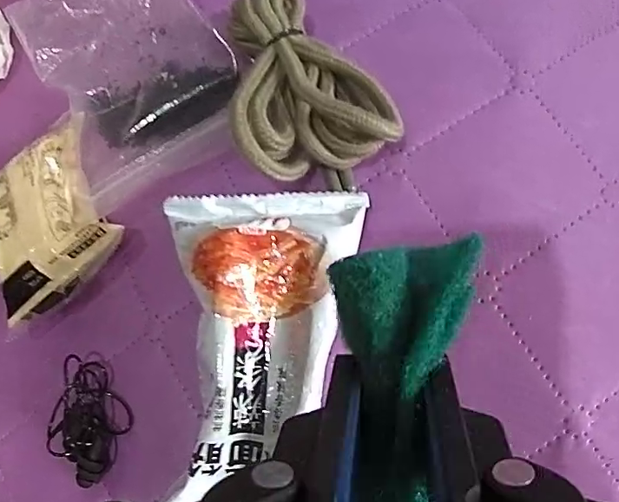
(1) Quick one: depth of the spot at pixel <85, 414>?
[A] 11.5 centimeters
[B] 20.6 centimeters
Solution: [B] 20.6 centimeters
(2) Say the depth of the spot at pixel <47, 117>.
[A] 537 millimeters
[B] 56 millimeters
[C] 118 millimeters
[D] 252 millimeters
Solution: [D] 252 millimeters
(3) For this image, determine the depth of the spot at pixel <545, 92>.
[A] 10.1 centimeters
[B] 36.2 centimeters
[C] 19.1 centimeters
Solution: [C] 19.1 centimeters
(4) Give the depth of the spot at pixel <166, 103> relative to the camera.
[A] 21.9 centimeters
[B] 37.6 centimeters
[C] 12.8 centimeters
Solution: [A] 21.9 centimeters
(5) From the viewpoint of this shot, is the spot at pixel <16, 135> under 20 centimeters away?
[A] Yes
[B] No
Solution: [B] No
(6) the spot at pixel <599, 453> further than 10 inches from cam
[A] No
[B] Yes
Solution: [A] No
